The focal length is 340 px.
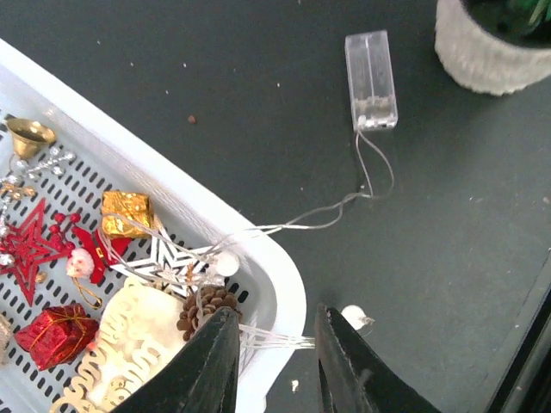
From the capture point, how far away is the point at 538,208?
24.1cm

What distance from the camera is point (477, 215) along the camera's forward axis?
24.7cm

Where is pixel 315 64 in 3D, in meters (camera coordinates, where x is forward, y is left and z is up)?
(0.288, -0.033, 0.124)

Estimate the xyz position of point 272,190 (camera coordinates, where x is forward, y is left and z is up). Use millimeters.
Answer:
(276, 3, 15)

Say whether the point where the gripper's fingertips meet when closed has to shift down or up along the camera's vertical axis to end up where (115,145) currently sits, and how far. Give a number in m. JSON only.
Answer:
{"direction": "up", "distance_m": 0.068}

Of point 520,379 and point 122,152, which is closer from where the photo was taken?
point 122,152

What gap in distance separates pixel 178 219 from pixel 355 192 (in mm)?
140

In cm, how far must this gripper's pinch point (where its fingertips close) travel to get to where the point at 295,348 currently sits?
6.7

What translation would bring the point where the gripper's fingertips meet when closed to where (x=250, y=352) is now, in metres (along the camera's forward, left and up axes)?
(0.069, 0.013, -0.037)

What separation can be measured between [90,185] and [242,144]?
5.50 inches

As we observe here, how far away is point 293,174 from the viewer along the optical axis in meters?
0.28

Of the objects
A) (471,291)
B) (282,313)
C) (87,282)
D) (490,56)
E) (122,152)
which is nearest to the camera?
(282,313)

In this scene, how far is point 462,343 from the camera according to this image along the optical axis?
235 millimetres

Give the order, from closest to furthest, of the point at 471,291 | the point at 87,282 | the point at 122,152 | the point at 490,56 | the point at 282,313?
the point at 282,313 → the point at 122,152 → the point at 490,56 → the point at 471,291 → the point at 87,282

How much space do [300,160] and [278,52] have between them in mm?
101

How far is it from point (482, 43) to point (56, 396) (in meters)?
0.40

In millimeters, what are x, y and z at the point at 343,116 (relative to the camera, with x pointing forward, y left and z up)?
(276, -55, 76)

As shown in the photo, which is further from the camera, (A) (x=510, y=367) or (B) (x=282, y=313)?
(A) (x=510, y=367)

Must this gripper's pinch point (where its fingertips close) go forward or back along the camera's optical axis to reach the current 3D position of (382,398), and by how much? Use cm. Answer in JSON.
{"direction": "back", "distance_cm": 4.4}

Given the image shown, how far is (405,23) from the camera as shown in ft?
0.92

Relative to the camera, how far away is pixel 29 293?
0.28 metres

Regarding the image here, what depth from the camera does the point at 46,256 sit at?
11.34 inches

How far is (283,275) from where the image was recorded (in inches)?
6.29

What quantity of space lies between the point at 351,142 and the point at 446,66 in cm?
9.2

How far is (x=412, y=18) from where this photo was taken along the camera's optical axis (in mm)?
280

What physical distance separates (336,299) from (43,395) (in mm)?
249
